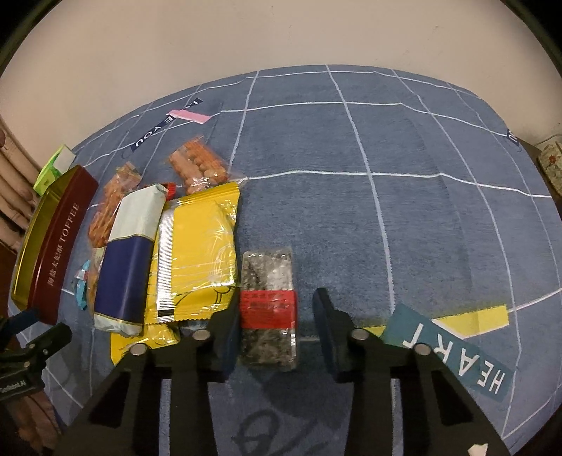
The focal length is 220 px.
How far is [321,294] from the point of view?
0.109 meters

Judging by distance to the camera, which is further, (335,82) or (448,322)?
(335,82)

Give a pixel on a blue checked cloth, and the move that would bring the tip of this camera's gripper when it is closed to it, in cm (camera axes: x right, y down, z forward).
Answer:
(404,218), offset (9.1, -5.2, 1.3)

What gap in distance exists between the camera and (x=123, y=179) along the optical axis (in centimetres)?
18.1

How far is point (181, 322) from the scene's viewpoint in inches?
5.13

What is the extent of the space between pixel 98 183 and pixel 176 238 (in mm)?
258

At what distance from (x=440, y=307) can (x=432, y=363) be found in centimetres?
7.4

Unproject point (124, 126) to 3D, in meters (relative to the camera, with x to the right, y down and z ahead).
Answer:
(-0.336, -0.244, 0.331)

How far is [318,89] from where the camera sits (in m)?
0.244

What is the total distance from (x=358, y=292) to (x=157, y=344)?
5.19 inches

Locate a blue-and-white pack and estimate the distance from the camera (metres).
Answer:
(123, 260), 0.121 metres

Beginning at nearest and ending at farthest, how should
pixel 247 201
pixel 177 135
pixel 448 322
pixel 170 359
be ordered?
pixel 170 359 → pixel 448 322 → pixel 247 201 → pixel 177 135

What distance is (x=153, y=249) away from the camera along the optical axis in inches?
5.27

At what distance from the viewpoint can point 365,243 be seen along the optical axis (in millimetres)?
138

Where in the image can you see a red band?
(269, 309)

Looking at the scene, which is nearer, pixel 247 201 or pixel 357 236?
pixel 357 236

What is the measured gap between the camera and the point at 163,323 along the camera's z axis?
0.379ft

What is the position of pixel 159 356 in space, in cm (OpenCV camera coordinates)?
(-4.6, 4.4, 6.4)

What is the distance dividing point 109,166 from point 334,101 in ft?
1.164

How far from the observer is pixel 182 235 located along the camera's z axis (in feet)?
0.456
